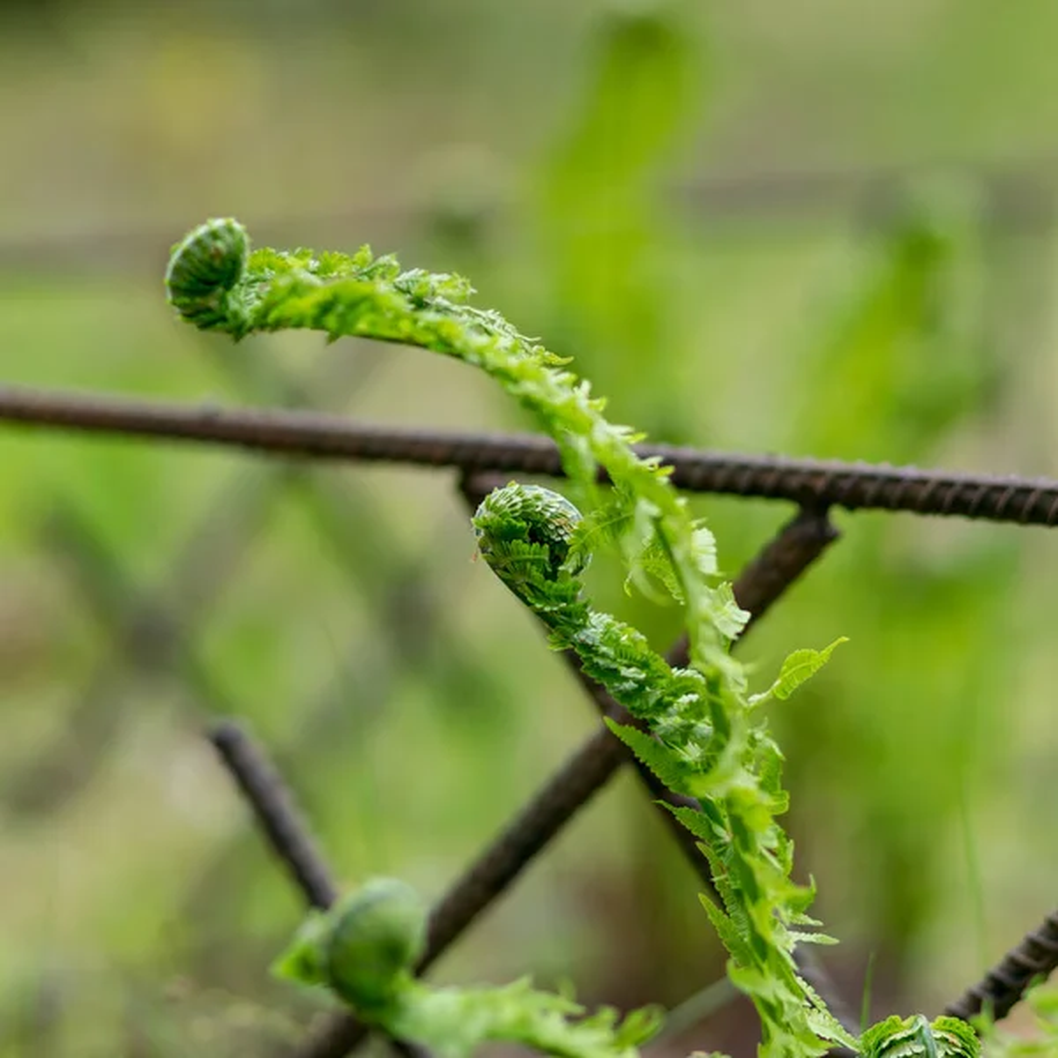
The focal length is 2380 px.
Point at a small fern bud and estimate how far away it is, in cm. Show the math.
Position in the image: (374, 942)
Opposite edges: (346, 1000), (401, 882)
Apparent span = √((401 - 346)² + (1000 - 882)²) = 130 px
True span ≈ 2.7 cm
Distance from the camera = focal length × true span / apparent span = 2380 × 2.7 / 130 = 49.4 cm
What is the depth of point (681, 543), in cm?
51.2
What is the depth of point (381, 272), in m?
0.528
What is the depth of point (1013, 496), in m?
0.658
